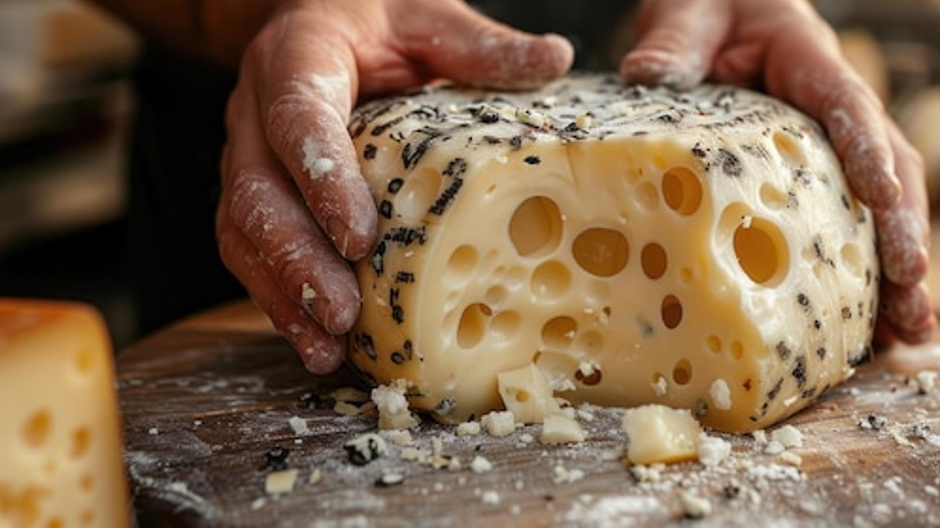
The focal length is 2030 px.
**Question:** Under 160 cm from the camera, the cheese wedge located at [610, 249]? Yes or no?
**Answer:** yes

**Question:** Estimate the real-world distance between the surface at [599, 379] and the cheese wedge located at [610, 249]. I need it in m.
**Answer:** 0.049 m

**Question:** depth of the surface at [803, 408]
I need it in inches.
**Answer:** 29.7 in

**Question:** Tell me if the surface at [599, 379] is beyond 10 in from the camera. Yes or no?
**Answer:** yes

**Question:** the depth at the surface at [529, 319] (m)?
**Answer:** 0.752 m

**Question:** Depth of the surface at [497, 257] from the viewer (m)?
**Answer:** 0.742 m

